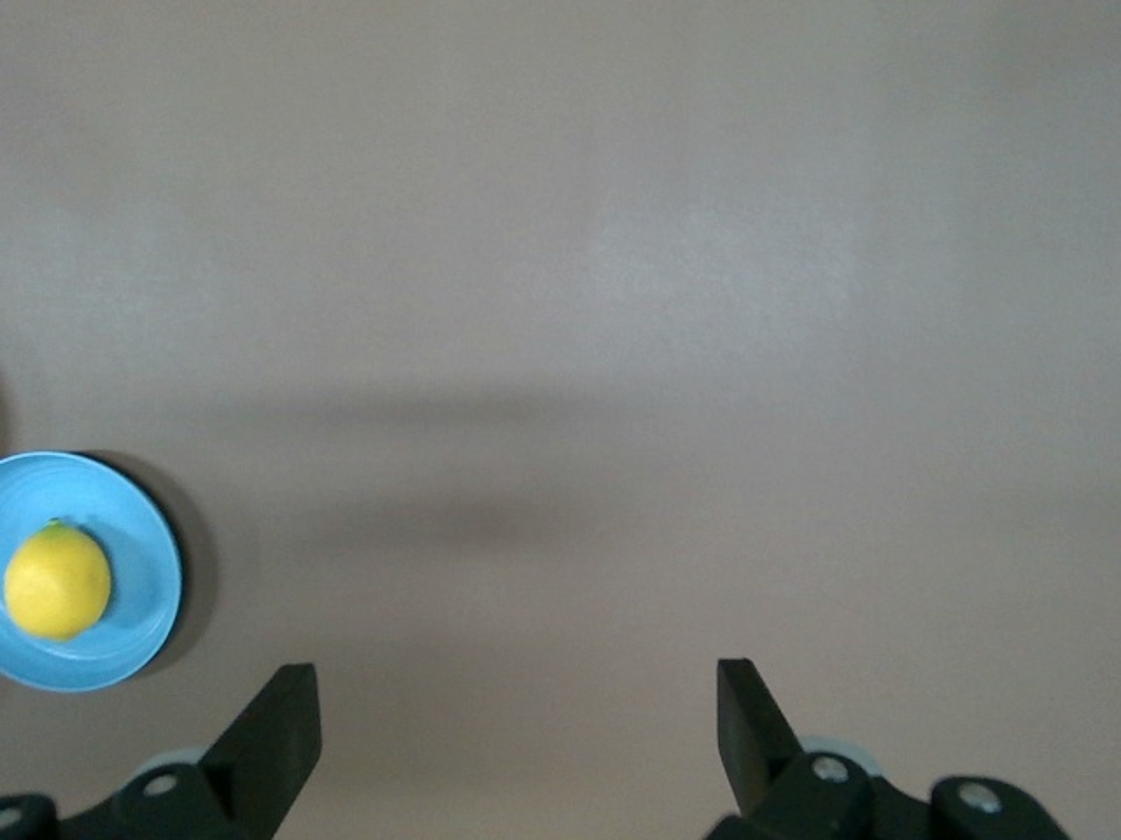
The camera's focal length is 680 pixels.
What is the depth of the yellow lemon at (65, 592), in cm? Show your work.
Physical span ~ 7.8 cm
Endpoints: (21, 548), (95, 622)
Span in the image = sqrt((95 - 21)**2 + (622 - 548)**2) = 105 px
Distance = focal length * physical span / span in the image = 680 * 7.8 / 105 = 50.5 cm
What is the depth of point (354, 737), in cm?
57.3
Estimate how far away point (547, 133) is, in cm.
50.1
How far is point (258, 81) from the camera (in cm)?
50.7
